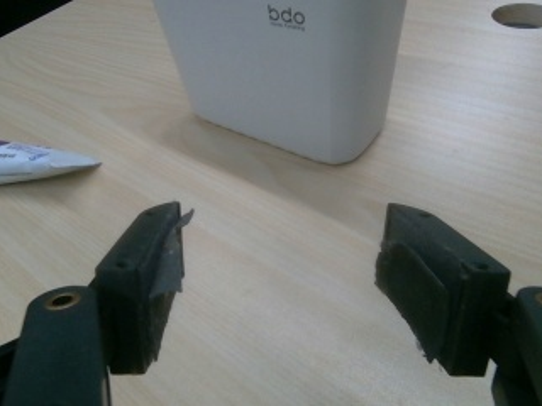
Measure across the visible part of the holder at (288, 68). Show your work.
True span ≈ 14.0 cm
Opposite edges: (183, 82), (392, 82)
Span in the image = 392 - 183 = 209 px
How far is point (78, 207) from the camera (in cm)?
25.0
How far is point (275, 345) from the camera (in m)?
0.170
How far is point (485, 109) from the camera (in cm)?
25.1
